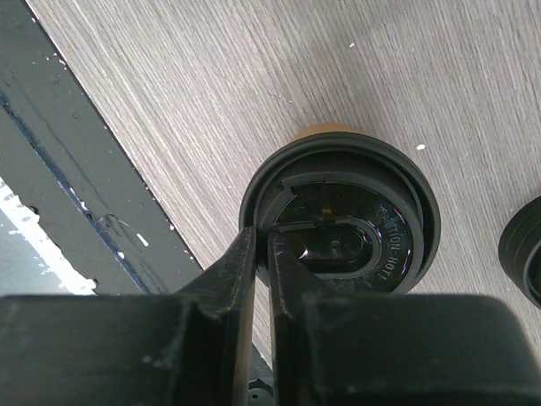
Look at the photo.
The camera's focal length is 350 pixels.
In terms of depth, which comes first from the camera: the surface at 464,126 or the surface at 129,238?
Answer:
the surface at 464,126
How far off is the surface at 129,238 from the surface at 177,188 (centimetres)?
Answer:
6.5 centimeters
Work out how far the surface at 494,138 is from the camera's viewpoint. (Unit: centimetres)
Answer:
22.4 centimeters
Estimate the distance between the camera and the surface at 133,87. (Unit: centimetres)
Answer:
23.3 centimeters
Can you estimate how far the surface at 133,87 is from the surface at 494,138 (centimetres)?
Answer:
24.1 centimeters
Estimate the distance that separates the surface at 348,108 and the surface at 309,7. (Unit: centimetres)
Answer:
6.5 centimeters
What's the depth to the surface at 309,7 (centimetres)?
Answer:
20.3 centimeters
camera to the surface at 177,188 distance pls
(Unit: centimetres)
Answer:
26.2 centimeters
